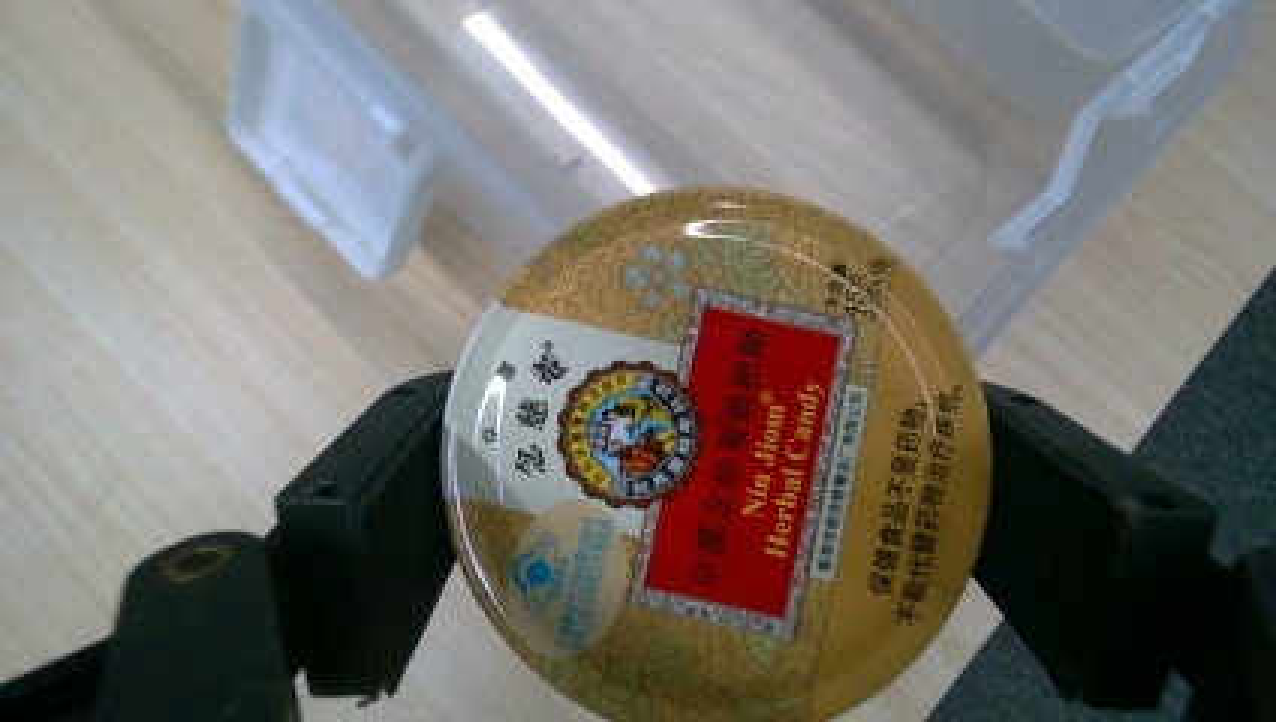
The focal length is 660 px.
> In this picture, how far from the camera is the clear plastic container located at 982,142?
Roughly 10.8 inches.
